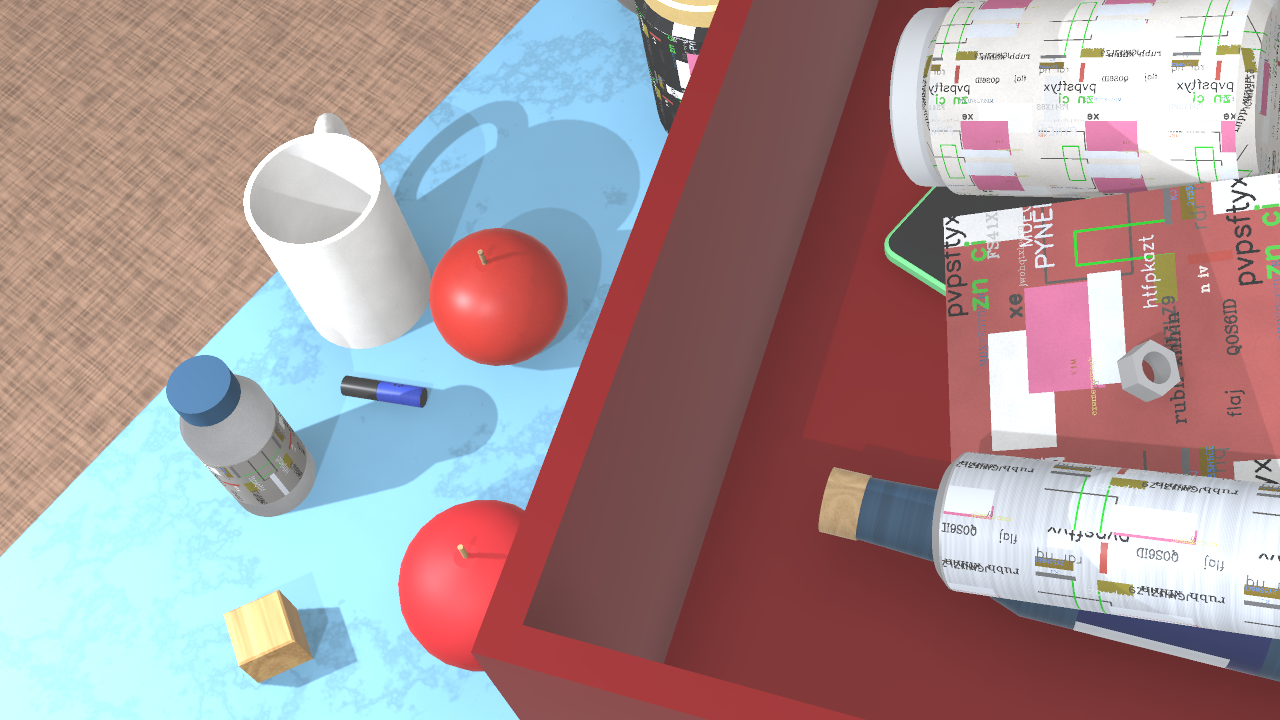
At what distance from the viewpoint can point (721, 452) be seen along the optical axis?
2.421 ft

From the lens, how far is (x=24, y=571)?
78.8cm

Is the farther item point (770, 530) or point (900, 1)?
point (900, 1)

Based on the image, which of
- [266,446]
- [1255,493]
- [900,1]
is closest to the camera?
[1255,493]

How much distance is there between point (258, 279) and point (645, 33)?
116.6cm

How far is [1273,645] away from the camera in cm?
63.4

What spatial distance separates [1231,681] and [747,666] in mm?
209

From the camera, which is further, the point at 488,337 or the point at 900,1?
the point at 900,1

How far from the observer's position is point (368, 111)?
1.961 metres

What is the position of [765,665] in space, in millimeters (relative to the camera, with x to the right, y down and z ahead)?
(57, 138, 708)

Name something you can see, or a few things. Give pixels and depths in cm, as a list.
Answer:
- bottle [240, 436]: 71.9 cm
- jar [1087, 95]: 62.7 cm

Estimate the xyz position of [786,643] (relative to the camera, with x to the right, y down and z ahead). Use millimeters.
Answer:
(66, 129, 712)

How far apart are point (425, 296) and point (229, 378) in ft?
0.483

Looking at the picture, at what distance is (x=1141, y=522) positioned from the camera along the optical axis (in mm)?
543

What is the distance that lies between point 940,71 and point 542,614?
0.966 feet

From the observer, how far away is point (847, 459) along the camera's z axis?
0.751 metres

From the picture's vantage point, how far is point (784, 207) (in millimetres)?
757

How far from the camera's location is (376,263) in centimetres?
77.0
